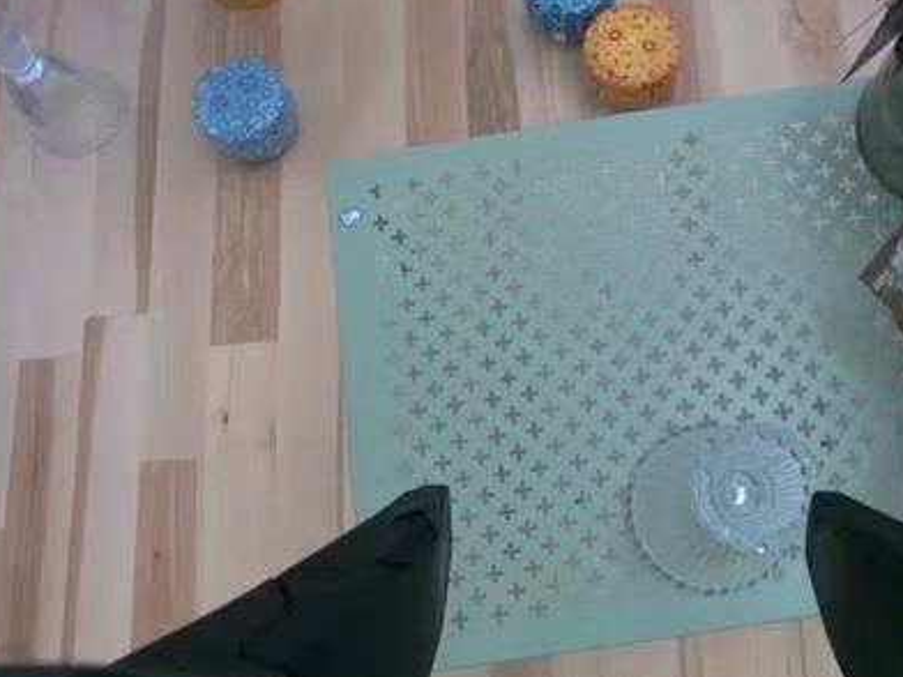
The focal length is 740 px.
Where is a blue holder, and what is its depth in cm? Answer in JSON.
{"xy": [245, 100], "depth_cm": 48.2}
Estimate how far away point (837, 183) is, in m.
0.330
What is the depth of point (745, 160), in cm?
33.5
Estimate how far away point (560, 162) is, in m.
0.339
